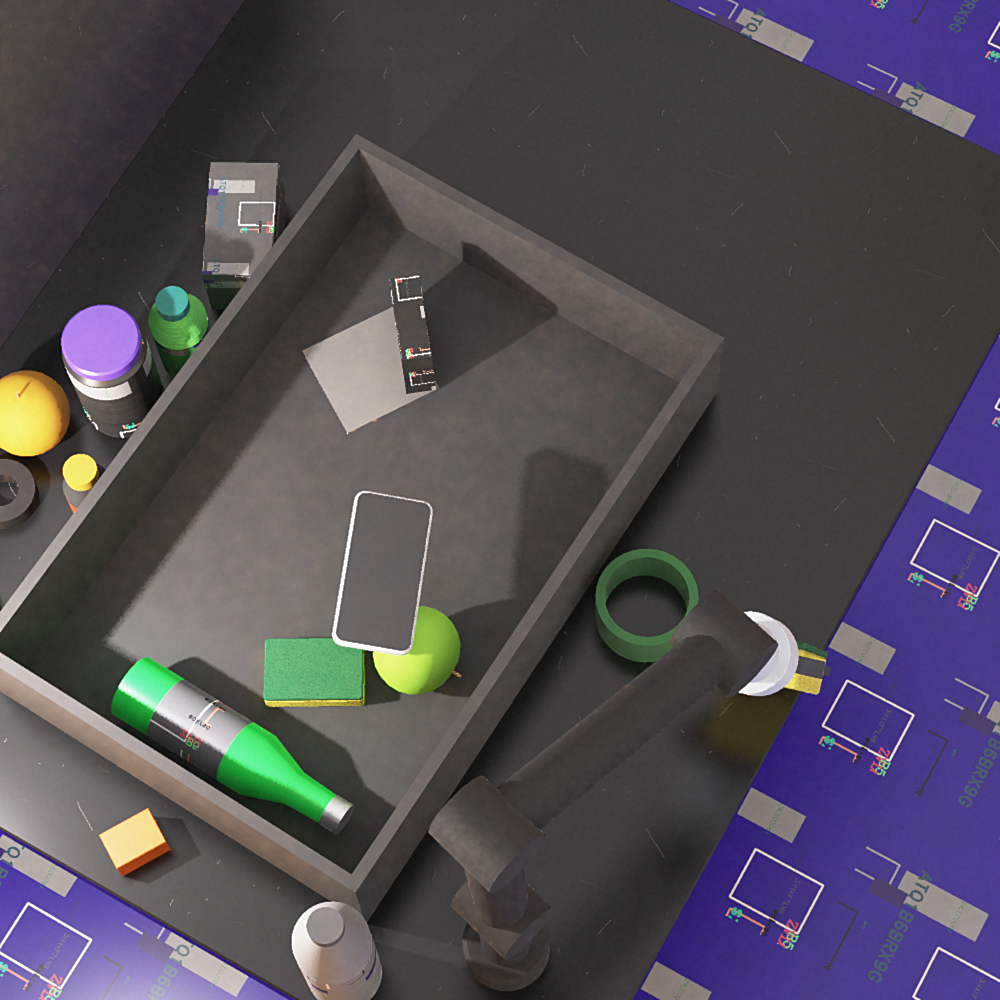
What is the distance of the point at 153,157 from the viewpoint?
250.7 centimetres

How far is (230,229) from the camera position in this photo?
7.837ft

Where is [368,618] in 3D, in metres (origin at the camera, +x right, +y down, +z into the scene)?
(-0.115, 0.104, 2.219)

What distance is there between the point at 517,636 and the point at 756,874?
3.070ft

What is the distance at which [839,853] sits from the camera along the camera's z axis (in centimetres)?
302.0

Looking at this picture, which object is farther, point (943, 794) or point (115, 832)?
point (943, 794)

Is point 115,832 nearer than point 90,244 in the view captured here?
Yes

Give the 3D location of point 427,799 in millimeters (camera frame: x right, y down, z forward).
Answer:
(-62, 257, 2174)

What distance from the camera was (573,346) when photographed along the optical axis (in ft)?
7.926

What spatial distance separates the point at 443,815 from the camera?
5.885 feet

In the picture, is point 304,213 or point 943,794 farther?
point 943,794

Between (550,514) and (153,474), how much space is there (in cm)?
36.8

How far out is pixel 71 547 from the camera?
7.365 ft

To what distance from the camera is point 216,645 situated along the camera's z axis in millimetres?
2313

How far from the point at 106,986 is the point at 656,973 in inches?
25.49

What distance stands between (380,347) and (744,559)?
0.402m

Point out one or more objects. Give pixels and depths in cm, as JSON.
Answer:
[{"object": "sponge", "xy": [313, 673], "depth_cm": 227.6}, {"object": "tile", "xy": [363, 371], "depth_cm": 240.7}]

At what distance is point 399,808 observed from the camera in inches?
83.94
